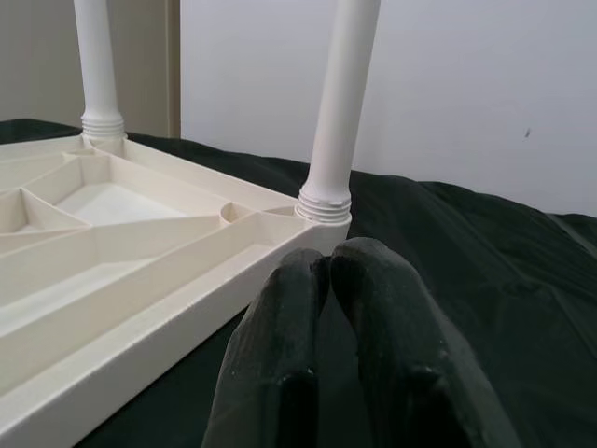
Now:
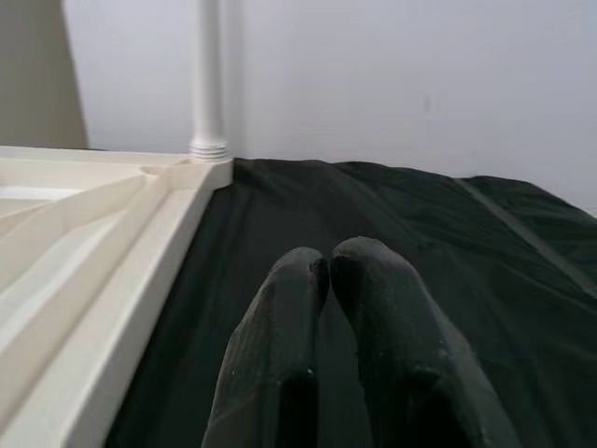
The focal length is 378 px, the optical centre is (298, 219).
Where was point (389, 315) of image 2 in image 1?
on the gripper
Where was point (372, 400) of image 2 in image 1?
on the gripper
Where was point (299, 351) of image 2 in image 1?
on the gripper
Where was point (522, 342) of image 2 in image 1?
out of view
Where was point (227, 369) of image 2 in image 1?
on the gripper
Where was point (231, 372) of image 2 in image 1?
on the gripper
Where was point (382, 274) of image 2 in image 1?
on the gripper
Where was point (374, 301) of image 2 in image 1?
on the gripper
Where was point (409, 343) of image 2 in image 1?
on the gripper
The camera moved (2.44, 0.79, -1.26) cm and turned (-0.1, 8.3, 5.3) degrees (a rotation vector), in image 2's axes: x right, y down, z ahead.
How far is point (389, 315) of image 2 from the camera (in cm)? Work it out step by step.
In image 1: it moves with the camera, so can't triangulate
Depth ≈ 6.6 cm
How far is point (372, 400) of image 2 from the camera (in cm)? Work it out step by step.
In image 1: it moves with the camera, so can't triangulate
Depth ≈ 6.8 cm
